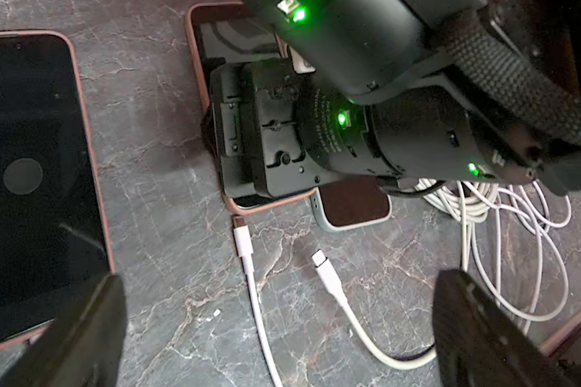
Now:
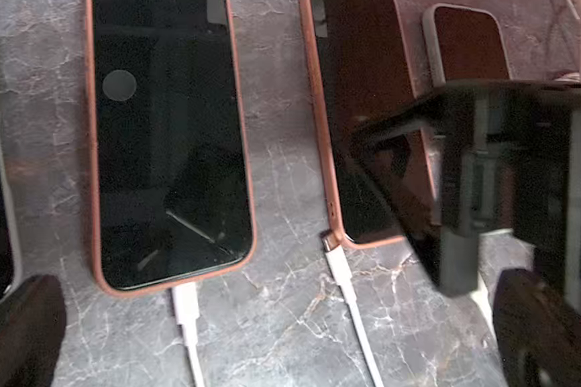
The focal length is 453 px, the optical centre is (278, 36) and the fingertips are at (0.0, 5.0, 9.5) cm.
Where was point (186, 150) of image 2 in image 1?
[38, 209]
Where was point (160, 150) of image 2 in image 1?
[9, 215]
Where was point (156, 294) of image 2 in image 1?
[14, 348]
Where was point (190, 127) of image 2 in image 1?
[41, 187]
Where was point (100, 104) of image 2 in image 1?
out of view
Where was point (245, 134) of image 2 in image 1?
[99, 184]
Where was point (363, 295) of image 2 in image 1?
[230, 311]
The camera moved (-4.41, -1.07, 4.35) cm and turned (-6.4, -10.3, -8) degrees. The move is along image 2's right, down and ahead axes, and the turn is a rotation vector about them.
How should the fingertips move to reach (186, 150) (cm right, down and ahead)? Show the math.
Same point in image 1: (38, 209)
Lens distortion: small
Without the rotation = (38, 209) rotated by (6.4, 10.3, 8) degrees = (124, 117)
Disparity in x = 124 - 186 = -62 px
Pixels from centre = 124 - 278 = -154 px
Depth = (focal length · move right - pixels from centre · move ahead) / disparity = (453 · (-4.41) - (-154) · 4.35) / (-62) = (-1997.73 - (-669.9)) / (-62) = -1327.83 / (-62) = 21.4 cm
Right of the camera ≈ -4.4 cm
Down from the camera ≈ 5.1 cm
Offset = (right, down, depth) - fingertips = (-4.4, 5.1, 21.4) - (0.0, 5.0, 9.5) = (-4.4, 0.1, 11.9) cm
Is that point where the fingertips would close? no
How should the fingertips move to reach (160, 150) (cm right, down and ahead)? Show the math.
Same point in image 1: (9, 215)
Lens distortion: small
Without the rotation = (9, 215) rotated by (6.4, 10.3, 8) degrees = (100, 118)
Disparity in x = 100 - 160 = -60 px
Pixels from centre = 100 - 278 = -178 px
Depth = (focal length · move right - pixels from centre · move ahead) / disparity = (453 · (-4.41) - (-178) · 4.35) / (-60) = (-1997.73 - (-774.3)) / (-60) = -1223.43 / (-60) = 20.4 cm
Right of the camera ≈ -5.4 cm
Down from the camera ≈ 4.8 cm
Offset = (right, down, depth) - fingertips = (-5.4, 4.8, 20.4) - (0.0, 5.0, 9.5) = (-5.4, -0.2, 10.9) cm
Is that point where the fingertips would close? no
